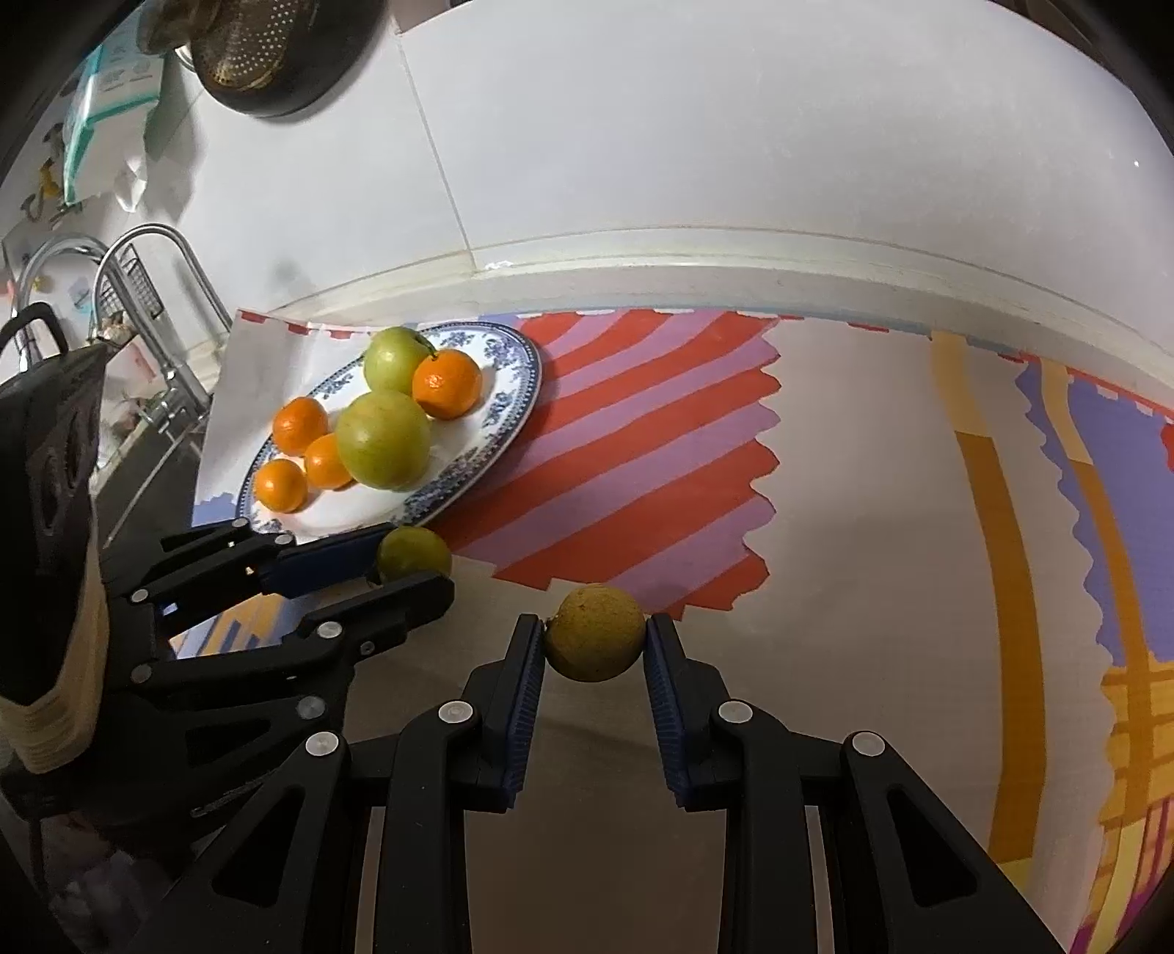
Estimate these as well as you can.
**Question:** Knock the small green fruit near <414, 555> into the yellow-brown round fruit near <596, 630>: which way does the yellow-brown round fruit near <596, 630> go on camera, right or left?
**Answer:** right

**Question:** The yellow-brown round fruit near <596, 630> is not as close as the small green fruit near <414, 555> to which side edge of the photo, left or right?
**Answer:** left

